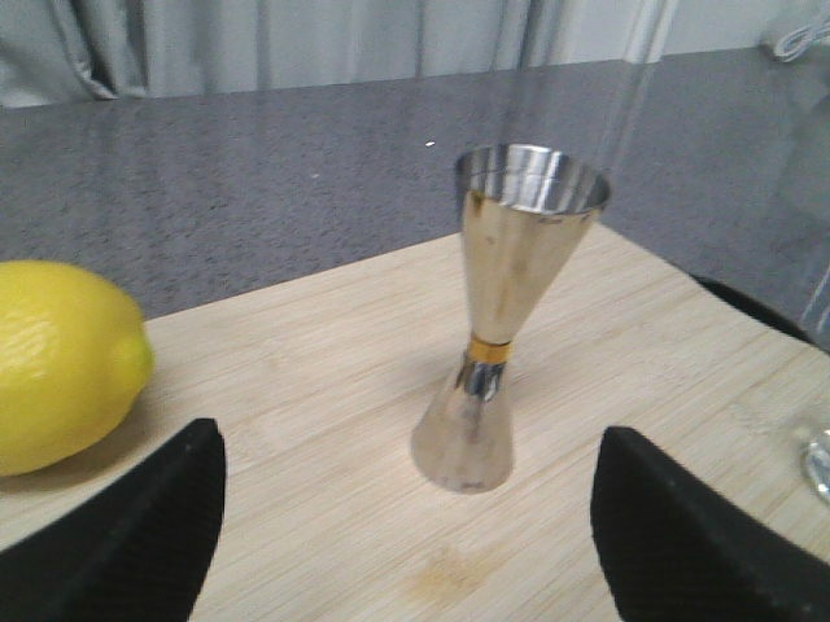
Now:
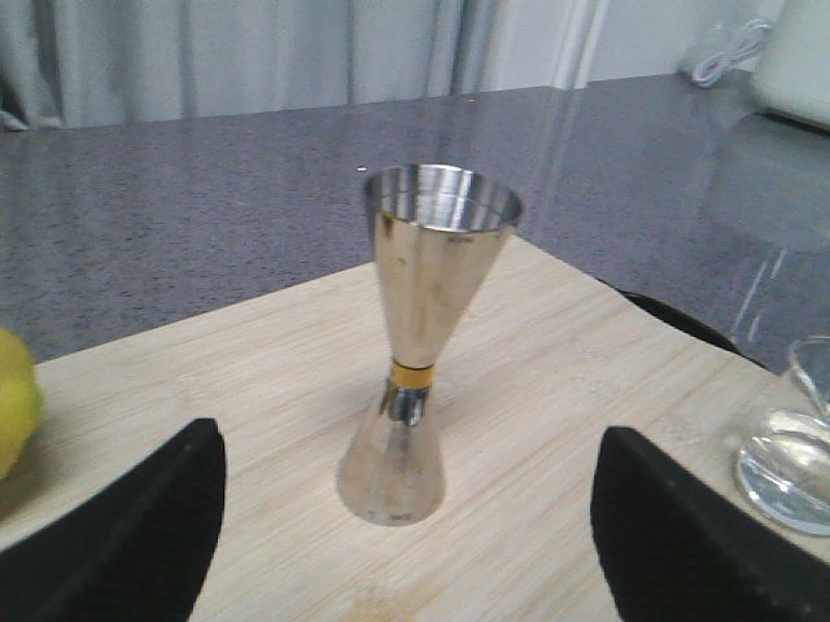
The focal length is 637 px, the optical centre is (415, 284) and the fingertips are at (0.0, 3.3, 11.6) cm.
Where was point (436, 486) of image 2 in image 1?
[506, 458]
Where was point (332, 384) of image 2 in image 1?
[406, 355]
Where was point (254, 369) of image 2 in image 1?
[334, 337]
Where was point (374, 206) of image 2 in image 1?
[463, 184]
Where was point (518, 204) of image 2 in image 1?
[606, 187]
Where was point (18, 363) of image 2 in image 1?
[133, 321]
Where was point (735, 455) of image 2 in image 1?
[805, 447]
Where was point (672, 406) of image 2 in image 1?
[741, 394]
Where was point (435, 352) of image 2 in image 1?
[514, 330]
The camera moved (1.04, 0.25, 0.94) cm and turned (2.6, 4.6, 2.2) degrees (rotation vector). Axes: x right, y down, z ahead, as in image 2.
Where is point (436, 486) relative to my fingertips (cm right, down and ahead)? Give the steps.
In image 1: (506, 458)
Lens distortion: small
With the camera's turn undone = (506, 458) rotated by (-2.6, -4.6, -2.2) degrees = (462, 485)
Shift in x = 462 - 436 = 26 px
Pixels from centre = 462 - 415 = 47 px
Depth = (focal length * move right - pixels from centre * move ahead) / shift = (637 * 1.04 - 47 * 0.94) / 26 = (662.48 - 44.18) / 26 = 618.3 / 26 = 23.8 cm
Right of the camera = (x - centre x) * depth / focal length = (436 - 415) * 23.8 / 637 = 0.8 cm
Down from the camera = (y - centre y) * depth / focal length = (486 - 284) * 23.8 / 637 = 7.5 cm
From the fingertips = (right, down, depth) - fingertips = (0.8, 7.5, 23.8) - (0.0, 3.3, 11.6) = (0.8, 4.2, 12.2) cm
Between the fingers? no
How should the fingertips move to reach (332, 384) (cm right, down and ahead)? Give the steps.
In image 1: (406, 355)
Lens distortion: small
With the camera's turn undone = (406, 355) rotated by (-2.6, -4.6, -2.2) degrees = (358, 386)
Shift in x = 358 - 332 = 26 px
Pixels from centre = 358 - 415 = -57 px
Depth = (focal length * move right - pixels from centre * move ahead) / shift = (637 * 1.04 - (-57) * 0.94) / 26 = (662.48 - (-53.58)) / 26 = 716.06 / 26 = 27.5 cm
Right of the camera = (x - centre x) * depth / focal length = (332 - 415) * 27.5 / 637 = -3.6 cm
Down from the camera = (y - centre y) * depth / focal length = (384 - 284) * 27.5 / 637 = 4.3 cm
From the fingertips = (right, down, depth) - fingertips = (-3.6, 4.3, 27.5) - (0.0, 3.3, 11.6) = (-3.6, 1.0, 15.9) cm
Between the fingers? no
